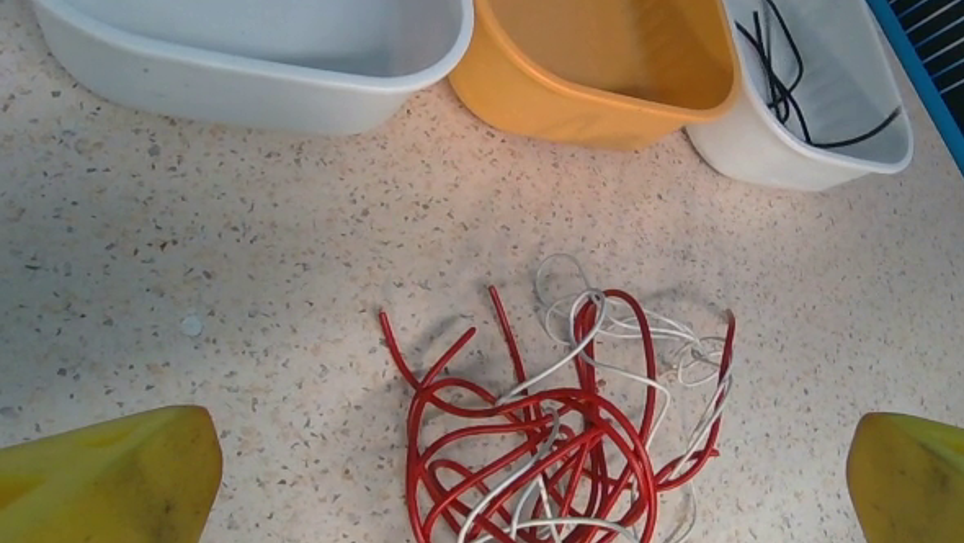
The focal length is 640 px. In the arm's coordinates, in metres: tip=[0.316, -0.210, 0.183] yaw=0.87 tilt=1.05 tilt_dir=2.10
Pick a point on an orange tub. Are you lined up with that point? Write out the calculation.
Orange tub: pixel (600, 48)
Spot straight below the gripper: (290, 500)
Gap right in the image: about 0.138 m
Gap up in the image: about 0.263 m
Image right, in the arm's axes = (cos(yaw), sin(yaw)) = (cos(0.87), sin(0.87)) = (0.645, 0.764)
Image up, in the arm's axes = (-sin(yaw), cos(yaw)) = (-0.764, 0.645)
Move = gap right * image right + gap up * image up = 0.138 * (0.645, 0.764) + 0.263 * (-0.764, 0.645) = (-0.112, 0.275) m
Goal = tip + move = (0.316, -0.210) + (-0.112, 0.275) = (0.204, 0.065) m
Length of the move = sqrt((-0.112)^2 + 0.275^2) = 0.297 m
Lined up (within 0.02 m)? 0.297 >= 0.02, so no
